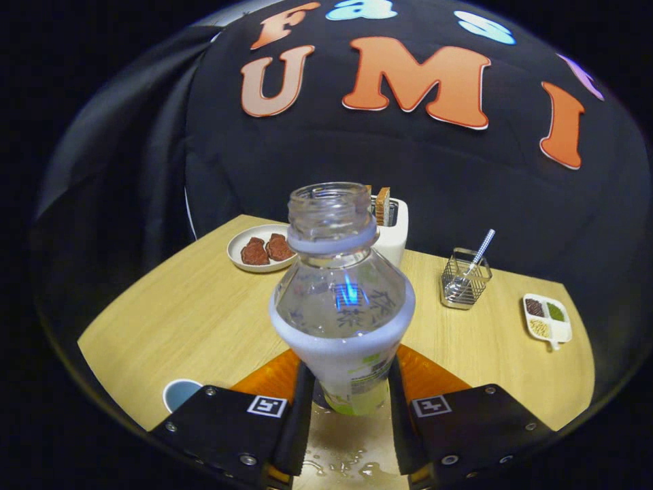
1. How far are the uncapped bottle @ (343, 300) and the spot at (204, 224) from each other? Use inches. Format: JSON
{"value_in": 45.8}
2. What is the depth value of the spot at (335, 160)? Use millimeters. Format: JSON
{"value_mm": 582}
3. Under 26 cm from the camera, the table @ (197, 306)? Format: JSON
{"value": false}
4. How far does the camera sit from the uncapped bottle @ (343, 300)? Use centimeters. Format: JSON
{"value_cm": 7.7}
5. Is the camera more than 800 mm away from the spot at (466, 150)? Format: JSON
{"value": false}
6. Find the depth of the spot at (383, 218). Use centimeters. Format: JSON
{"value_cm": 37.9}
